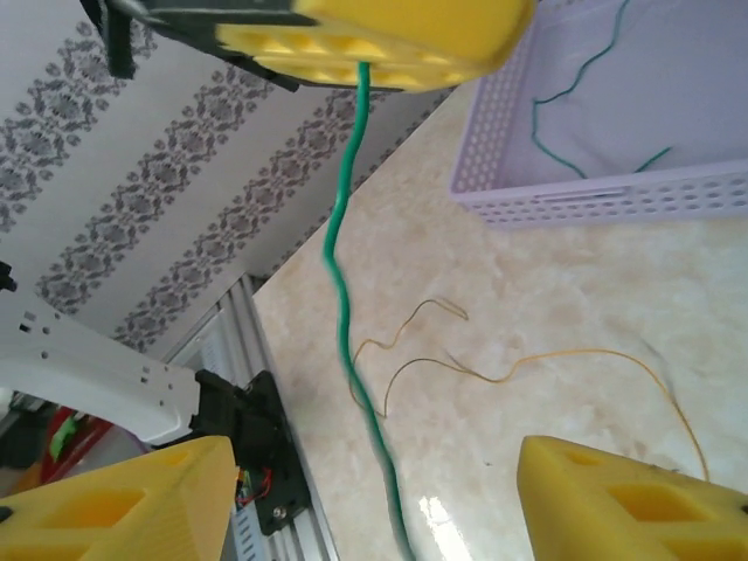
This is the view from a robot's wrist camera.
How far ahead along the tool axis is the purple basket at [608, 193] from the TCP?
28.7 centimeters
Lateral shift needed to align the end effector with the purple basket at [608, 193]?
18.6 centimeters to the right
